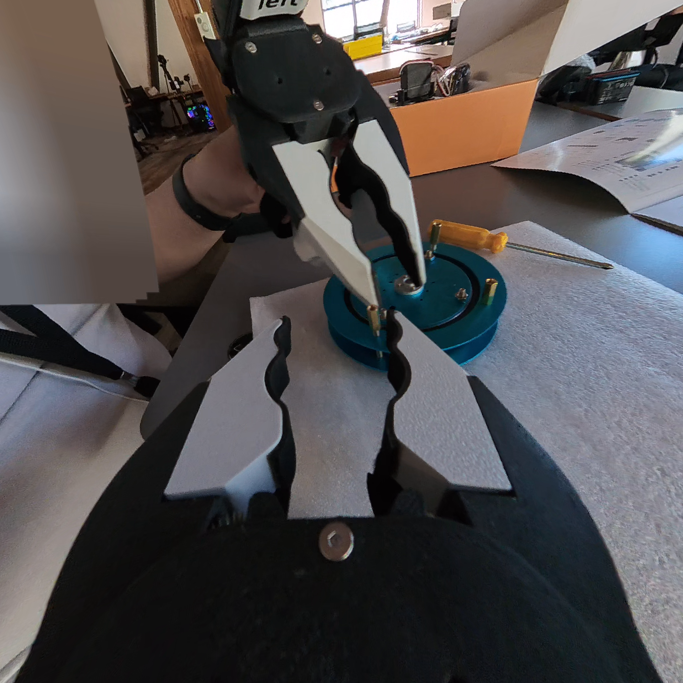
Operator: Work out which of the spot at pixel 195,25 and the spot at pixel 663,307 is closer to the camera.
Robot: spot at pixel 663,307
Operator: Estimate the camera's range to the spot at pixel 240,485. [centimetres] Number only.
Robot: 6.4
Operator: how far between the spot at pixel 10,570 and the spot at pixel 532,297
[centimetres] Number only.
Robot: 35.8
